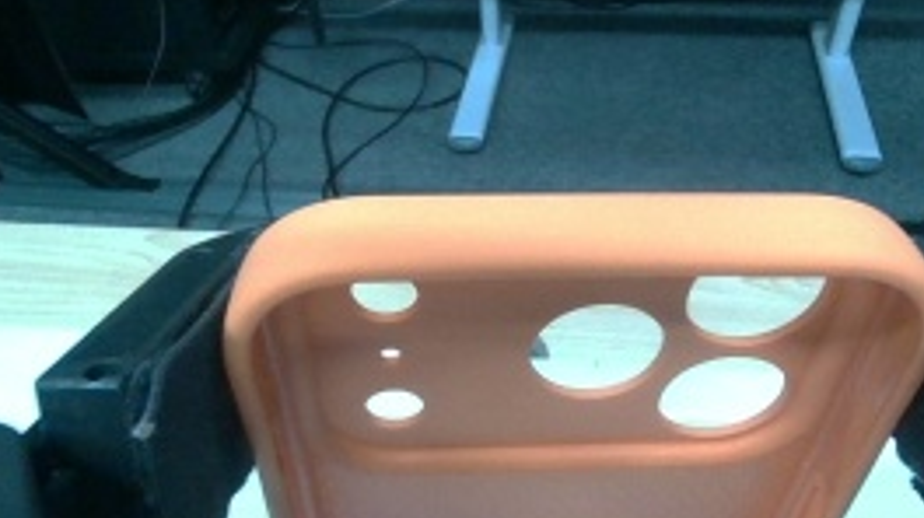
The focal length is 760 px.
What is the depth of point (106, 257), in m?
0.465
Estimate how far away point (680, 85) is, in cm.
163.0
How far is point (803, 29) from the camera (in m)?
1.755
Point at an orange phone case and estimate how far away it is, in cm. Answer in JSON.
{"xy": [516, 516], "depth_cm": 9.9}
